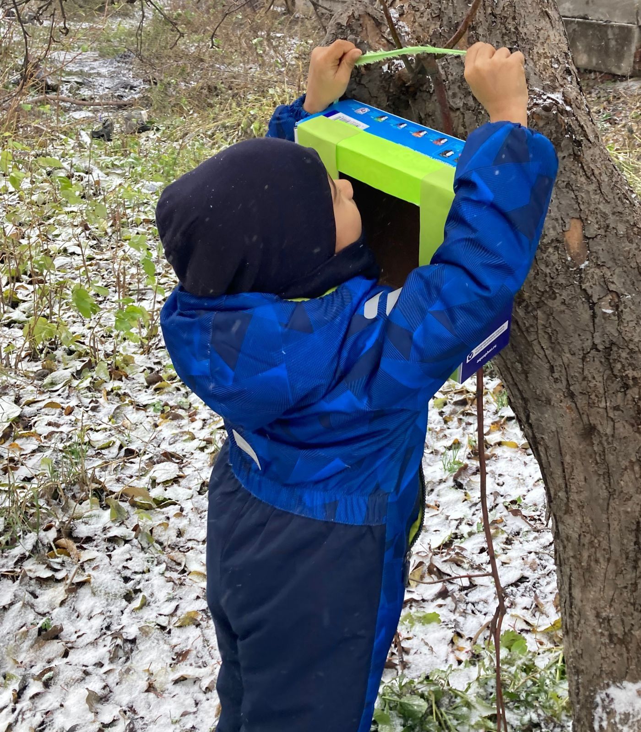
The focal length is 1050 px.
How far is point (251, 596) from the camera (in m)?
1.153
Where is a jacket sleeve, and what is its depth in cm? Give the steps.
Position in the image: (468, 263)
Edge pixels: (389, 406), (536, 133)
Size in the image = √((536 - 389)² + (406 - 133)²) = 310 px
Real size ≈ 28.1 cm
Depth = focal length · real size / size in the image = 1050 · 28.1 / 310 = 95.2 cm
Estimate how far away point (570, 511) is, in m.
1.276
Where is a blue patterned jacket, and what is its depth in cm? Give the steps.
Position in the image: (362, 346)
Edge pixels: (234, 471), (556, 158)
Size in the image = √((556 - 234)² + (471 - 158)²) = 449 px
Real size ≈ 42.9 cm
Depth = focal length · real size / size in the image = 1050 · 42.9 / 449 = 100.3 cm
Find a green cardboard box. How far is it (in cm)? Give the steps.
Position in the image: (396, 192)
Edge pixels: (344, 99), (491, 357)
Size in the image = √((491 - 344)² + (357 - 99)²) = 297 px
Real size ≈ 30.1 cm
Depth = focal length · real size / size in the image = 1050 · 30.1 / 297 = 106.4 cm
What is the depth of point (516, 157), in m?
0.943
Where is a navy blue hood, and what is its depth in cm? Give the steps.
Position in the image: (257, 224)
Edge pixels: (156, 208), (372, 252)
Size in the image = √((372 - 156)² + (252 - 208)²) = 220 px
Real size ≈ 21.0 cm
Depth = focal length · real size / size in the image = 1050 · 21.0 / 220 = 100.2 cm
